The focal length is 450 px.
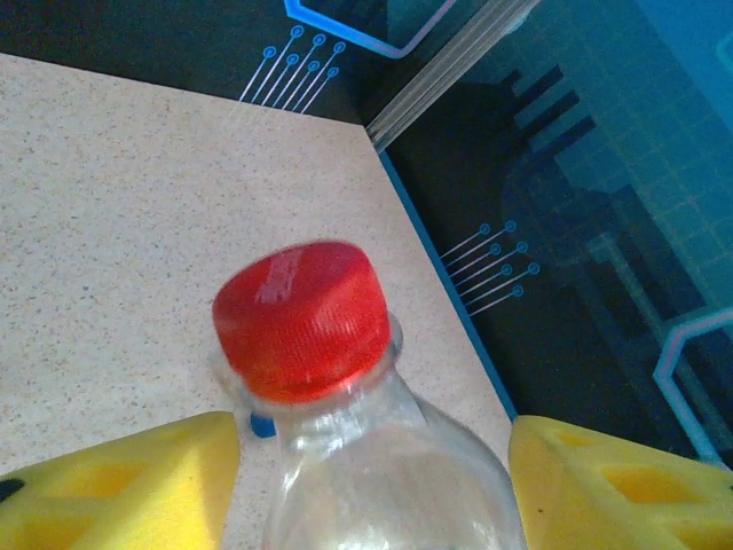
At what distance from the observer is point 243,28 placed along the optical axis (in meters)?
0.511

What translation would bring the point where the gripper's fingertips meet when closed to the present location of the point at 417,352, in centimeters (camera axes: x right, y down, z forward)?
(6.8, 7.1, 51.2)

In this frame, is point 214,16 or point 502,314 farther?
point 502,314

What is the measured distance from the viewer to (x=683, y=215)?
21.01 inches

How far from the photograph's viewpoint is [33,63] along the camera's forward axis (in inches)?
17.15

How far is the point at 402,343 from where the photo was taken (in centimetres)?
59.3

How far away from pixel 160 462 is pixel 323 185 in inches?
23.51

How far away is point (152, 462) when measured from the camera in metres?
0.069

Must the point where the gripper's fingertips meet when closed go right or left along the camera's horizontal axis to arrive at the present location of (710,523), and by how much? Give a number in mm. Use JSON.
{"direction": "right", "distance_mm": 42}

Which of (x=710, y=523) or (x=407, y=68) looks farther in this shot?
(x=407, y=68)

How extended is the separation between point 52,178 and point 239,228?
0.181m

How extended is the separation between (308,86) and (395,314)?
1.156 feet

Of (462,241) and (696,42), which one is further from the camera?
(462,241)

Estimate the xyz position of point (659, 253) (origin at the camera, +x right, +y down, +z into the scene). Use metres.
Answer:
(0.368, -0.026, 0.555)

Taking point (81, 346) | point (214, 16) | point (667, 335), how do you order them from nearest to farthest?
point (81, 346) → point (214, 16) → point (667, 335)

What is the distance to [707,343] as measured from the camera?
53.1 centimetres

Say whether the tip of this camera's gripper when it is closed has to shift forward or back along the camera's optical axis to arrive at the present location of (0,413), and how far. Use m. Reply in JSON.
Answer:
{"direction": "forward", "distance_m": 0.206}

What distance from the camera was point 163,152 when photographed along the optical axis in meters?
0.487

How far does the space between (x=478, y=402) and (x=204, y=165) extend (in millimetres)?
482

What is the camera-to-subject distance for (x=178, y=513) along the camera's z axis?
0.067 metres

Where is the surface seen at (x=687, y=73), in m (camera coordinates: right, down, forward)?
(0.376, -0.235, 0.516)

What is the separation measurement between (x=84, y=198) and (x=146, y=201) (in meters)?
0.055

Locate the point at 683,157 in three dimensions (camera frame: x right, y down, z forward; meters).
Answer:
(0.379, -0.140, 0.528)

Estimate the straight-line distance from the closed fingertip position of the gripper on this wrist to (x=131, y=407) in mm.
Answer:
327

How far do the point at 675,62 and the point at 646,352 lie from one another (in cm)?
35.7

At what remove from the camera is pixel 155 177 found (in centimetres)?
46.7

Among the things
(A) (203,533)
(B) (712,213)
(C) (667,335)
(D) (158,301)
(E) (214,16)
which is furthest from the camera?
(C) (667,335)
